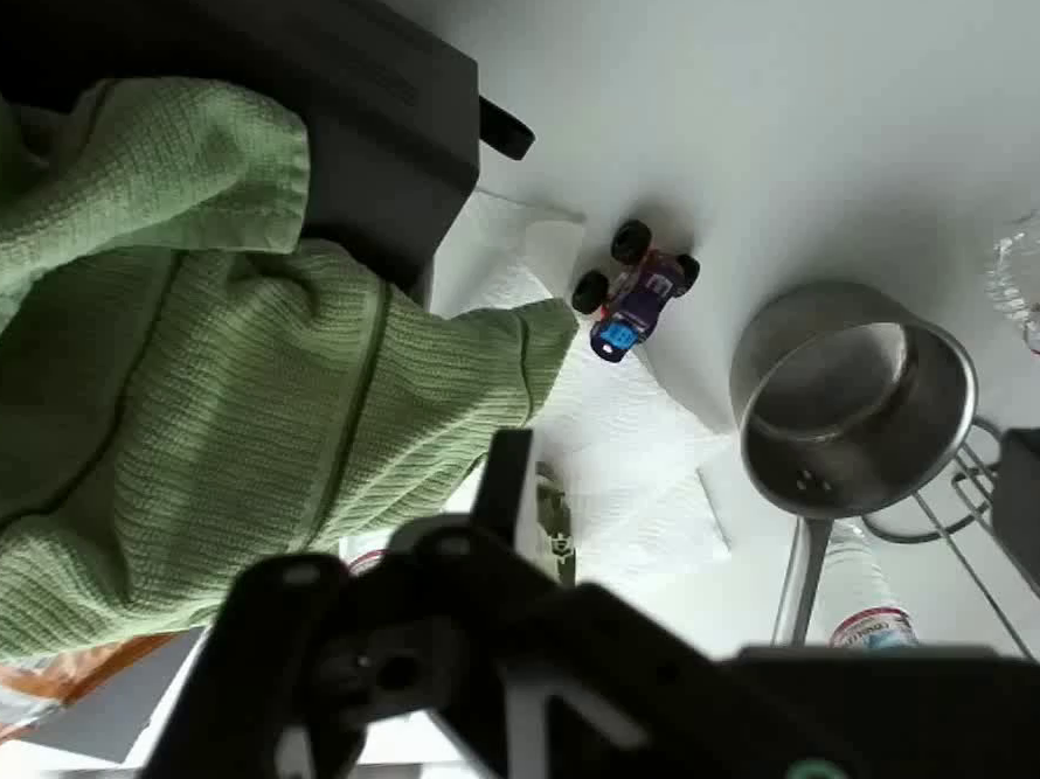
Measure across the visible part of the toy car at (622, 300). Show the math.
Actual size ≈ 7.0 cm
Edge pixels: (590, 343), (660, 251)
Apparent size = √((660 - 590)² + (343 - 251)²) = 116 px
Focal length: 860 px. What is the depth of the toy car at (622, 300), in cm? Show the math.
Distance = focal length × actual size / apparent size = 860 × 7.0 / 116 = 51.9 cm
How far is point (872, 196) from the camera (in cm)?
54.3
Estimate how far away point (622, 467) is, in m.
0.62
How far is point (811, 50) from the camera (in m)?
0.49
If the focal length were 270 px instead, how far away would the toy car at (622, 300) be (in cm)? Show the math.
Distance = focal length × actual size / apparent size = 270 × 7.0 / 116 = 16.3 cm
